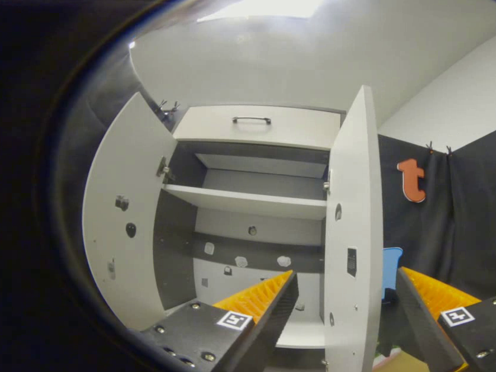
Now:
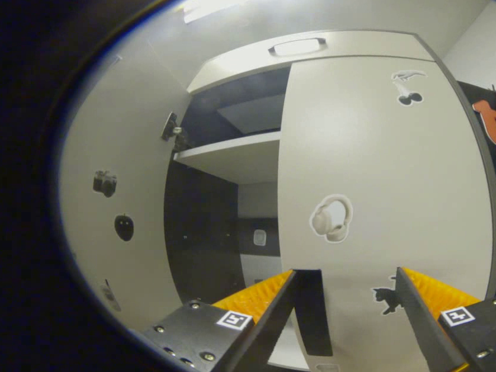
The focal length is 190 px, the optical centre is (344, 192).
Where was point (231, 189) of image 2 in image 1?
[193, 210]
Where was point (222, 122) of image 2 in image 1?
[195, 161]
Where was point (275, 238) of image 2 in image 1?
[221, 250]
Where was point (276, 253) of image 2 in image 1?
[220, 261]
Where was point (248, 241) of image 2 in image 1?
[200, 250]
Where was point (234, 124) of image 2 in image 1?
[202, 162]
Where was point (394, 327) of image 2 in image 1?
hidden
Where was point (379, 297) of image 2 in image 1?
hidden
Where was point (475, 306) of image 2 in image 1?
on the gripper
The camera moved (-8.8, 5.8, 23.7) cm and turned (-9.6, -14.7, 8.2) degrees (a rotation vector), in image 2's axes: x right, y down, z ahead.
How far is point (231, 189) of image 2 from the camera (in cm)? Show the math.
In image 1: (193, 210)
Lens distortion: too large to triangulate
Depth by eye ≈ 51.6 cm
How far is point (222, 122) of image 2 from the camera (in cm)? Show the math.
In image 1: (195, 161)
Lens distortion: too large to triangulate
Depth by eye ≈ 44.9 cm
